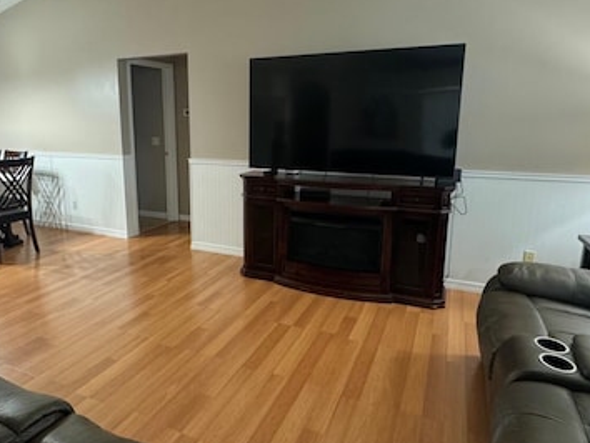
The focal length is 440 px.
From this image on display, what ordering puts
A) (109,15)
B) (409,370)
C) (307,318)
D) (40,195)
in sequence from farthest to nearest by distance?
(40,195) → (109,15) → (307,318) → (409,370)

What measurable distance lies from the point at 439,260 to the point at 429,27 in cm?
181

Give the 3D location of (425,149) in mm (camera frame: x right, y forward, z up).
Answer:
(936, 3372, 543)

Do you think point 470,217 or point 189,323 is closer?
point 189,323

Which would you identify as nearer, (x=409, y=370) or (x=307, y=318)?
(x=409, y=370)

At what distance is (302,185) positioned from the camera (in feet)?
11.7

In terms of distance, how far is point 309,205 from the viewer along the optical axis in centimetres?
361

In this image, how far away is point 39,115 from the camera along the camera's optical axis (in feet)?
17.1

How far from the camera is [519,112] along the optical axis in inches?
138

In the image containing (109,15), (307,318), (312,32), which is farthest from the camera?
(109,15)

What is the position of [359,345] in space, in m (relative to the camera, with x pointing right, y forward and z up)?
(0.38, 2.89, -0.77)

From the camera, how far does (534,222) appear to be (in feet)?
11.9

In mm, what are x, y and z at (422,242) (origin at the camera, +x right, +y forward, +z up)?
(919, 3436, -146)

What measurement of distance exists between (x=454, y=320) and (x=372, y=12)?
8.12 ft

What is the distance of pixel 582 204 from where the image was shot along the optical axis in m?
3.52

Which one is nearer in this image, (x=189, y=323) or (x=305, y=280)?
(x=189, y=323)

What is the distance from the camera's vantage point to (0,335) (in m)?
2.75

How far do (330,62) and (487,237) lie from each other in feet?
6.17

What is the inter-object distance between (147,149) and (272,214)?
2.94 meters

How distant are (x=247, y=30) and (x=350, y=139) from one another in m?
1.51

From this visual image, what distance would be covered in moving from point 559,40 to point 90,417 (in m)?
3.82

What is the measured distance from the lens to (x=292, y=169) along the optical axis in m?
3.77

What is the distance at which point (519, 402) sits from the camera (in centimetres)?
163
